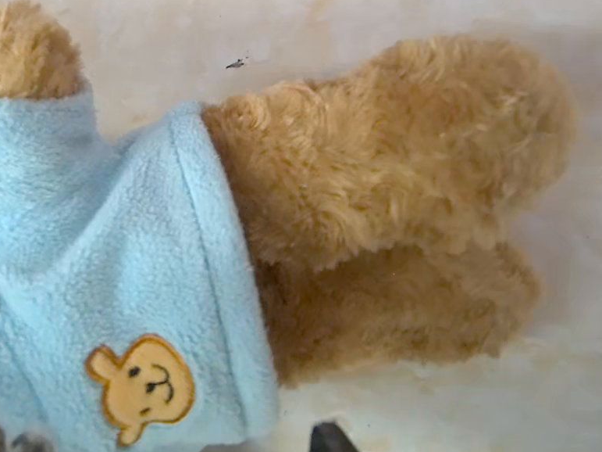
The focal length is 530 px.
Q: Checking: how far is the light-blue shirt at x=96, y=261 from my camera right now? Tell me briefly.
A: 0.146 metres.
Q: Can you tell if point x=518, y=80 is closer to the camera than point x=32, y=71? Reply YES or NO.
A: NO
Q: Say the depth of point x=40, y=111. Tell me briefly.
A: Roughly 0.143 metres from the viewpoint.
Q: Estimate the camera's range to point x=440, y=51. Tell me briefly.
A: About 0.167 metres.
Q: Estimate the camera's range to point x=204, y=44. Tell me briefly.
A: Approximately 0.378 metres.
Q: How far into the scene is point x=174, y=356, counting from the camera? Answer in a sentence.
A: It's roughly 0.153 metres from the lens.
